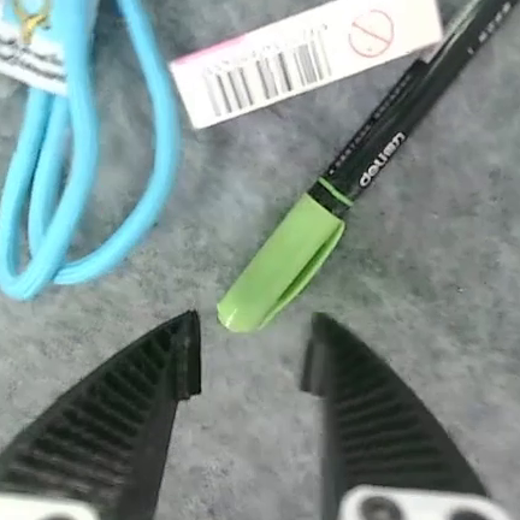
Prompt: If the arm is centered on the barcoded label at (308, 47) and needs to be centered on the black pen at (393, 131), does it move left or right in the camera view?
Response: Right

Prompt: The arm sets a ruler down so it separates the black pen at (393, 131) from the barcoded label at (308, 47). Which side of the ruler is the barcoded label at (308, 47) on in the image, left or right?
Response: Left

